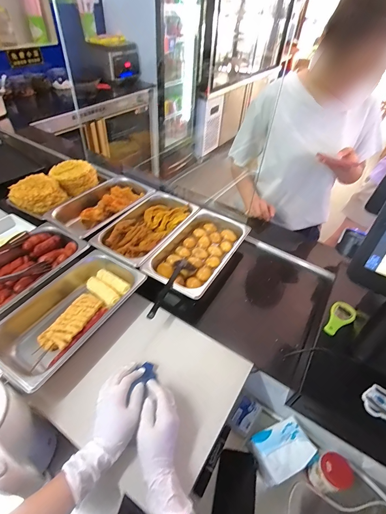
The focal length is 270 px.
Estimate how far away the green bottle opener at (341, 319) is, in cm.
56.6
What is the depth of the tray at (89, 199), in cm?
89.7
